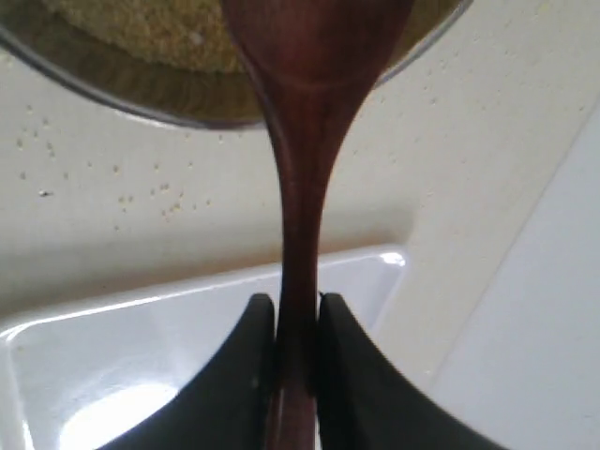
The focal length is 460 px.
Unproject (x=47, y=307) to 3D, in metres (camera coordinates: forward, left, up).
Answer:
(0.208, 0.112, -0.045)

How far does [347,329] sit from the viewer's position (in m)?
0.097

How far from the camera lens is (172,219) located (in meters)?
0.214

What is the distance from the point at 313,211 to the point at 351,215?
0.181m

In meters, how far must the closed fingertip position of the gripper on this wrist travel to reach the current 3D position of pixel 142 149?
0.104

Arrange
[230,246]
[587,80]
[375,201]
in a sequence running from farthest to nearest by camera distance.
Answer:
[587,80] > [375,201] > [230,246]

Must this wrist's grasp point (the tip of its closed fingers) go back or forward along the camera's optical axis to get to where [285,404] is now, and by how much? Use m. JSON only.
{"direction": "back", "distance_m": 0.020}

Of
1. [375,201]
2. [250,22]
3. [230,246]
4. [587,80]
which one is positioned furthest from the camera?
[587,80]

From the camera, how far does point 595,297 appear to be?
0.353 m

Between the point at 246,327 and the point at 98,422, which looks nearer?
the point at 246,327

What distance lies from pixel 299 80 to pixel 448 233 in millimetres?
281

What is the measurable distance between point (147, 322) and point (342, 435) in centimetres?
20.0

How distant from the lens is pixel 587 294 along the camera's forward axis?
35.9 centimetres

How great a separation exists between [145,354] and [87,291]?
2.80 inches

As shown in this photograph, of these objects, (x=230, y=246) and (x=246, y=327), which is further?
(x=230, y=246)

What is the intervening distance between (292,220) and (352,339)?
2.7 centimetres

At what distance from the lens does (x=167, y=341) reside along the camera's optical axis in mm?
271

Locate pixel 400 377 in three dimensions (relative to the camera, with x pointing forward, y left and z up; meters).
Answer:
(0.081, -0.018, -0.030)

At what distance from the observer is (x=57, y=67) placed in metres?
0.089

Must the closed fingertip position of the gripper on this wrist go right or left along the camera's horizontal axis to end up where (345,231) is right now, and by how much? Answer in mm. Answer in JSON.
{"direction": "right", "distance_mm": 29}

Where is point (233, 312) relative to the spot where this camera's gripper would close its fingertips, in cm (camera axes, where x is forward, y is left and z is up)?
(16.2, 3.9, -3.4)

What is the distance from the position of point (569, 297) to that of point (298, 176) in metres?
0.361

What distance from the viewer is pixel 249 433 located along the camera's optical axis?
0.208ft

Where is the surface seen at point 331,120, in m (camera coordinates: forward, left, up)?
(0.095, -0.007, 0.017)

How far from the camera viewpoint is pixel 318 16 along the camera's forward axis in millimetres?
90

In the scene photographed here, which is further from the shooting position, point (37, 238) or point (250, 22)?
point (37, 238)

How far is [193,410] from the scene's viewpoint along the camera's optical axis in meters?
0.069
